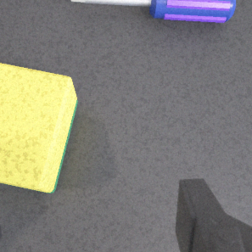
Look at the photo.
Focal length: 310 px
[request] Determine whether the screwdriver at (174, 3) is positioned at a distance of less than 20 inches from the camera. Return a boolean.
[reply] true
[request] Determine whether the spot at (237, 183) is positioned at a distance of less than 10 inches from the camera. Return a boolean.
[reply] true
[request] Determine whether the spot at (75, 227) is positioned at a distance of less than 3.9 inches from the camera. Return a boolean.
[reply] false
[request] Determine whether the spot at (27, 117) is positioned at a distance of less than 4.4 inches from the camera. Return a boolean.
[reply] false
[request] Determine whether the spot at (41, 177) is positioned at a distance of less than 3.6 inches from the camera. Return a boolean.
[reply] false
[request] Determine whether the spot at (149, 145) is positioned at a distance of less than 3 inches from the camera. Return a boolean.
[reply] false
